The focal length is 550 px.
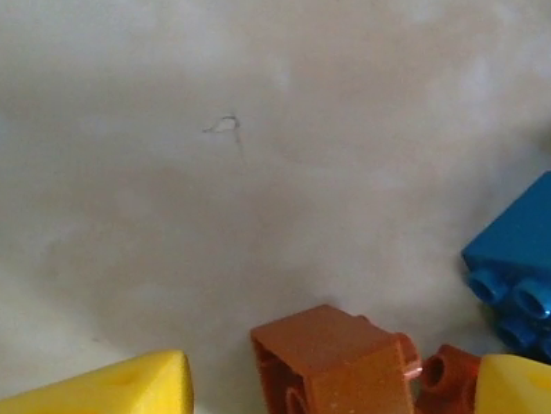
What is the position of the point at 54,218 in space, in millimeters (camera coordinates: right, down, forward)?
(-42, 2, 108)

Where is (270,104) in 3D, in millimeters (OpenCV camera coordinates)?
(-1, -23, 121)

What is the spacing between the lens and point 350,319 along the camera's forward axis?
114mm

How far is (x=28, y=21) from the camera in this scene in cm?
10.5

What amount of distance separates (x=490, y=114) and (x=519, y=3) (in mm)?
34

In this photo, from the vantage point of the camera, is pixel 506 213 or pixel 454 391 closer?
pixel 454 391

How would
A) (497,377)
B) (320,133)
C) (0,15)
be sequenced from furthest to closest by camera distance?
1. (320,133)
2. (0,15)
3. (497,377)

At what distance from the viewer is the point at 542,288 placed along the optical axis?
11.6 cm

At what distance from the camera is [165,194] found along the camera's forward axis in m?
0.114

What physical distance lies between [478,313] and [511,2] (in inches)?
3.40

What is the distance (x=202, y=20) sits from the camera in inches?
4.54

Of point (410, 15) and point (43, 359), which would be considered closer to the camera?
point (43, 359)

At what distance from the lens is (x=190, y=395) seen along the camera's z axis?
9.7cm

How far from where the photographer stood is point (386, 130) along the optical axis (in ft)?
0.431

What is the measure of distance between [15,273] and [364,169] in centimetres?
7.6

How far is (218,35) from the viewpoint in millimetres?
117

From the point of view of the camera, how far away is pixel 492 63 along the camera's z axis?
0.464 feet

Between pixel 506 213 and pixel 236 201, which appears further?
pixel 506 213

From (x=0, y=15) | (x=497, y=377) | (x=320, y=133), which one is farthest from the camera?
(x=320, y=133)

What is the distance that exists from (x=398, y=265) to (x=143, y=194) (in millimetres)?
63

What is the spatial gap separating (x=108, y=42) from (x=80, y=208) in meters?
0.033

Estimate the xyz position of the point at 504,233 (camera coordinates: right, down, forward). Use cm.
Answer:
(5.8, 0.7, 13.4)

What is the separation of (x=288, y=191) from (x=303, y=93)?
2.3 cm
